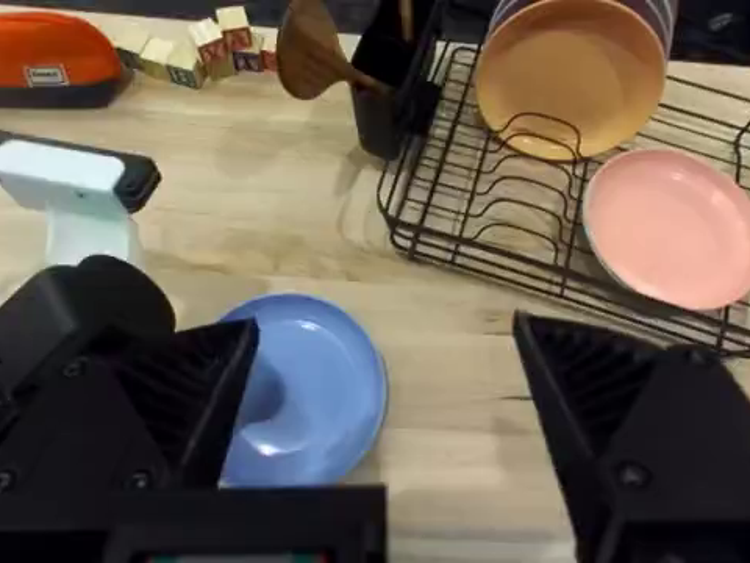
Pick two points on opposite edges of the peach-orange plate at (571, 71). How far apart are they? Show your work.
Physical span ~ 17.6 cm
Edges: (475, 80), (664, 80)
Span in pixels = 664 - 475 = 189 px
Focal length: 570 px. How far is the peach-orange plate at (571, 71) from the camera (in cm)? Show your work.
Distance = focal length * physical span / span in pixels = 570 * 17.6 / 189 = 53.1 cm
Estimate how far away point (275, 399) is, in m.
0.51
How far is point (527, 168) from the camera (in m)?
0.62
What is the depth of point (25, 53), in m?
0.56
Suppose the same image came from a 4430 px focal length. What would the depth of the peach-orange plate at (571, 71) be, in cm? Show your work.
Distance = focal length * physical span / span in pixels = 4430 * 17.6 / 189 = 412.5 cm
